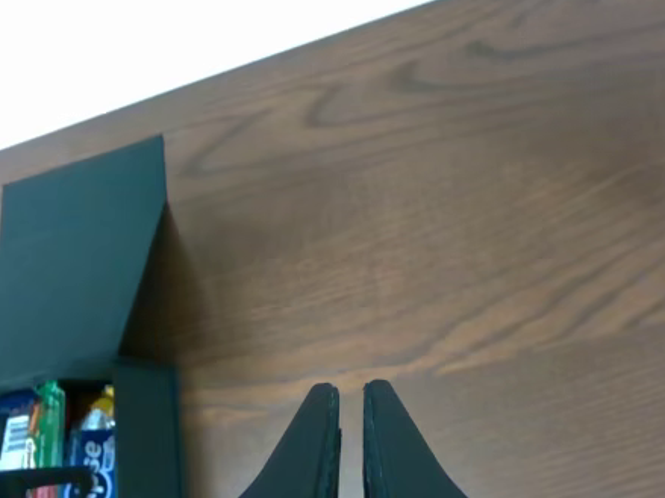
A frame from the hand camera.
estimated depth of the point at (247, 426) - 40.6 centimeters
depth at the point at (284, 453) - 6.9 centimeters
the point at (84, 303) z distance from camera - 42.2 centimeters
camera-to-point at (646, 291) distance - 35.8 centimeters
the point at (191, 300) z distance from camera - 45.4 centimeters
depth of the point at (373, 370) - 39.3 centimeters
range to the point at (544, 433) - 34.9 centimeters
